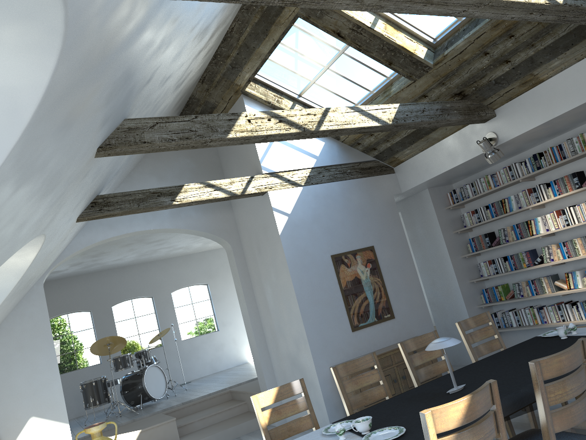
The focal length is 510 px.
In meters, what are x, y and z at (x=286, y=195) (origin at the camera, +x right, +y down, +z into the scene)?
(-0.08, -0.33, 6.79)

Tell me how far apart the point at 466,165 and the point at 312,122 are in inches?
117

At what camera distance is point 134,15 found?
2414 millimetres

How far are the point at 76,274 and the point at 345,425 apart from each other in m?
9.39

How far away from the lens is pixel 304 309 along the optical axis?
6.46 metres

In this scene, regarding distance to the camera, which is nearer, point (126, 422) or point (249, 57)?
point (249, 57)

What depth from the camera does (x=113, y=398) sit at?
9.79 m

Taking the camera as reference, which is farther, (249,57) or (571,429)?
(249,57)

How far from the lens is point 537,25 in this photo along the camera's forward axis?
4.86m

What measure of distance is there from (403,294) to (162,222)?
11.8 feet

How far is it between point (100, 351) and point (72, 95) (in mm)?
7608

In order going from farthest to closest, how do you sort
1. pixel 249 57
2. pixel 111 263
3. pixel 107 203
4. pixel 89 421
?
1. pixel 111 263
2. pixel 89 421
3. pixel 249 57
4. pixel 107 203

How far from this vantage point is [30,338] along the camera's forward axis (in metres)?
6.14

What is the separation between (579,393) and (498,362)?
4.43ft

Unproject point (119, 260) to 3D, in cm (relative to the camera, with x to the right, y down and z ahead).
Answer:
(-373, 88, 1094)

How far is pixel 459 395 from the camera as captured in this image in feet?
10.8

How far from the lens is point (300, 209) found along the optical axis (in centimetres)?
683

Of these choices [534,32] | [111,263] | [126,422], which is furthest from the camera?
[111,263]

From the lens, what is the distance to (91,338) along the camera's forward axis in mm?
11249

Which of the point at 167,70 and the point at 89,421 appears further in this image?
the point at 89,421

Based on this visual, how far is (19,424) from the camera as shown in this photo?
5.86 meters

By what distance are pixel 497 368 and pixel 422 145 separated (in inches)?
156

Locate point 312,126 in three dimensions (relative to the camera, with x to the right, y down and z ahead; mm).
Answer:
(182, -881, 4808)
